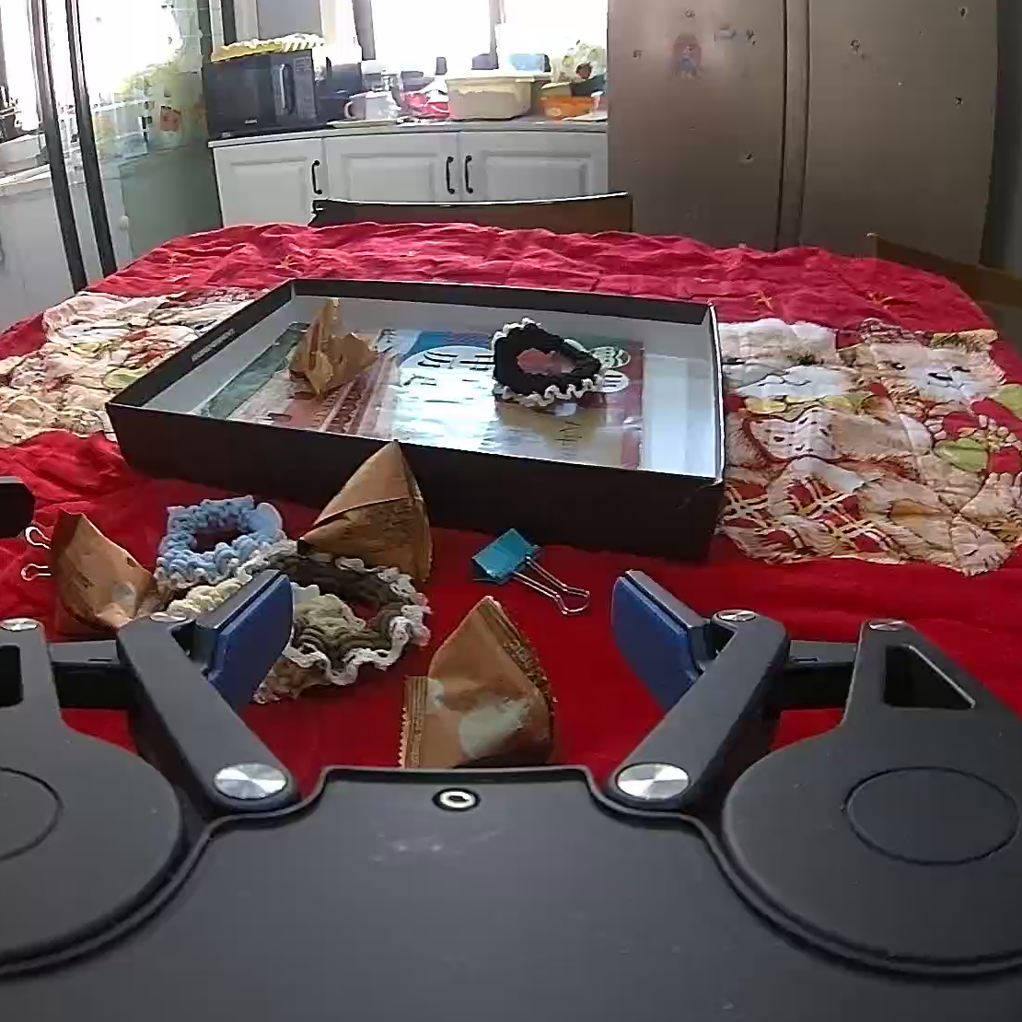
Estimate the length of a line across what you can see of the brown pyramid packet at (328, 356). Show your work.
Actual size: about 4.2 cm
Endpoints: (307, 329), (348, 381)
Apparent size = sqrt((348 - 307)^2 + (381 - 329)^2) = 66 px
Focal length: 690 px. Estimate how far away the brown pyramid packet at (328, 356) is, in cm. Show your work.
Depth = focal length * actual size / apparent size = 690 * 4.2 / 66 = 43.9 cm
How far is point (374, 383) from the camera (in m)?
0.43
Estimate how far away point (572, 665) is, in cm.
23.4
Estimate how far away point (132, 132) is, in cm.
194.5
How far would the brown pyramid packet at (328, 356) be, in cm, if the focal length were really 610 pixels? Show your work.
Depth = focal length * actual size / apparent size = 610 * 4.2 / 66 = 38.8 cm
